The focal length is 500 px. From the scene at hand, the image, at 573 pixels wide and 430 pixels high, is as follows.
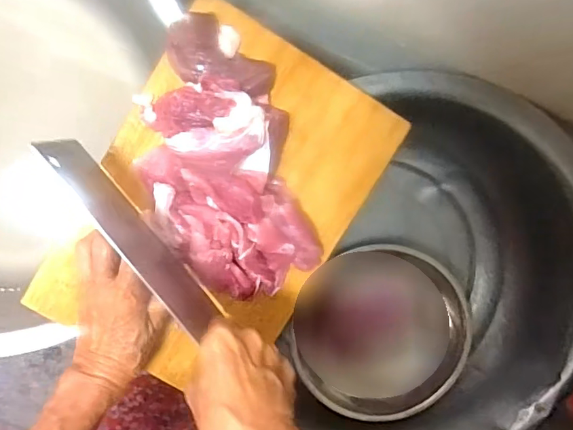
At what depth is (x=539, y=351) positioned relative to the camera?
0.609 m

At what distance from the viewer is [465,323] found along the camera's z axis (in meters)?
0.610

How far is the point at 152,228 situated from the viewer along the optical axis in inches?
17.36

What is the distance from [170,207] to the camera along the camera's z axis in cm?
43.6

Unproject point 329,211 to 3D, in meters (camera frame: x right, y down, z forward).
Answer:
(0.036, -0.004, 0.475)

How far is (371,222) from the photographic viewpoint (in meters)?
0.635

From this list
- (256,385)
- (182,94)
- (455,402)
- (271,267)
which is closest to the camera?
(256,385)

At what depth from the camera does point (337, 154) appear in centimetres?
46.7

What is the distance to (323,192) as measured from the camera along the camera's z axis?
18.54 inches

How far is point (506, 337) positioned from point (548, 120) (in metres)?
0.265

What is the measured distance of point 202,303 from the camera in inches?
17.42

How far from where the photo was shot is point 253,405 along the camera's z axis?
13.20 inches

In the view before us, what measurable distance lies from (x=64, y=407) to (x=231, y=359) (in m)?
0.146

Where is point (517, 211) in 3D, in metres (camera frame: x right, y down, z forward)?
(0.257, -0.005, 0.620)

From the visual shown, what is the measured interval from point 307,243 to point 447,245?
10.02 inches

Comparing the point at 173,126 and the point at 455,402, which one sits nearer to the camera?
the point at 173,126

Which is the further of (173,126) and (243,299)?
(243,299)

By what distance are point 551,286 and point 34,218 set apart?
0.589m

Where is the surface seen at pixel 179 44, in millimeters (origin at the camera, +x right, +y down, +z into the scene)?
(-92, -144, 417)

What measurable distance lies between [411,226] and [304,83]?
0.833 ft

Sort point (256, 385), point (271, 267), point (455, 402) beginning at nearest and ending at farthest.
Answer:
point (256, 385) → point (271, 267) → point (455, 402)

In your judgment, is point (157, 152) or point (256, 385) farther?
point (157, 152)

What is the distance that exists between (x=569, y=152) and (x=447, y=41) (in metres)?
0.172
